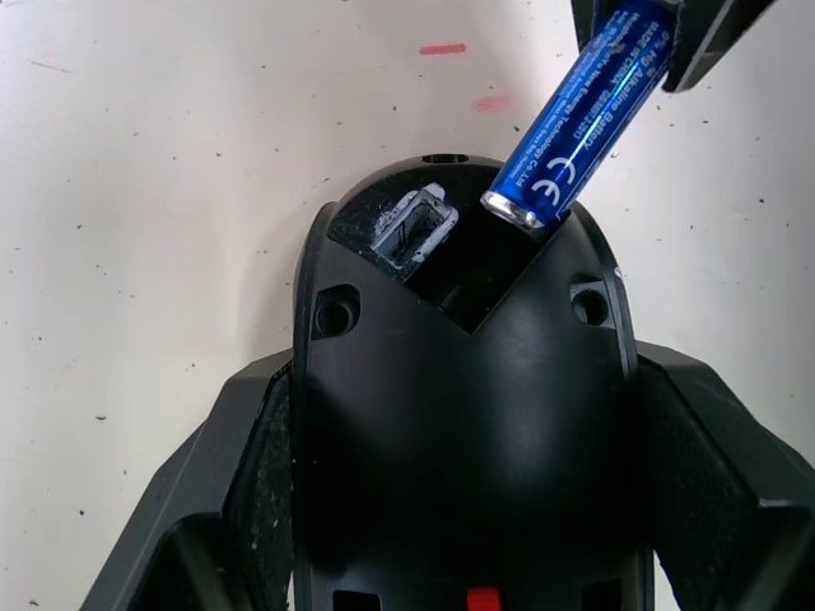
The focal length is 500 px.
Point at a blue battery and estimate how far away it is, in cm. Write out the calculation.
Location: (620, 66)
Edge pixels: (555, 92), (617, 136)
Size in pixels = √((617 - 555)² + (136 - 92)²) = 76 px
Actual size ≈ 1.3 cm
Distance from the camera = focal length × actual size / size in pixels = 500 × 1.3 / 76 = 8.6 cm
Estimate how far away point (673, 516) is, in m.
0.07
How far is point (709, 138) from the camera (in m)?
0.11
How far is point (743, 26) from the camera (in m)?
0.08
